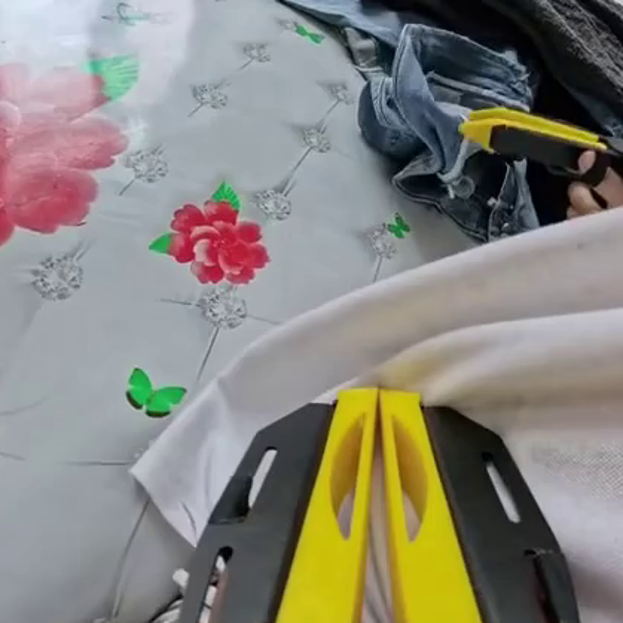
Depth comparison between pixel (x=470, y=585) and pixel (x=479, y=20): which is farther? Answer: The more distant is pixel (x=479, y=20).
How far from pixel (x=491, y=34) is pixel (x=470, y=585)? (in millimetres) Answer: Just about 633 millimetres.
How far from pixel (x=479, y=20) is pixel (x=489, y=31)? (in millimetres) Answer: ~22 millimetres
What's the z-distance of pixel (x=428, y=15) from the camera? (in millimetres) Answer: Estimated at 442 millimetres.
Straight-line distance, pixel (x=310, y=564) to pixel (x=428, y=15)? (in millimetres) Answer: It comes to 574 millimetres.
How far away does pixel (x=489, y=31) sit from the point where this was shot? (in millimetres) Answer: The camera is 475 millimetres from pixel (x=489, y=31).
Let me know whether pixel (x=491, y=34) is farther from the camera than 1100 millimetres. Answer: no
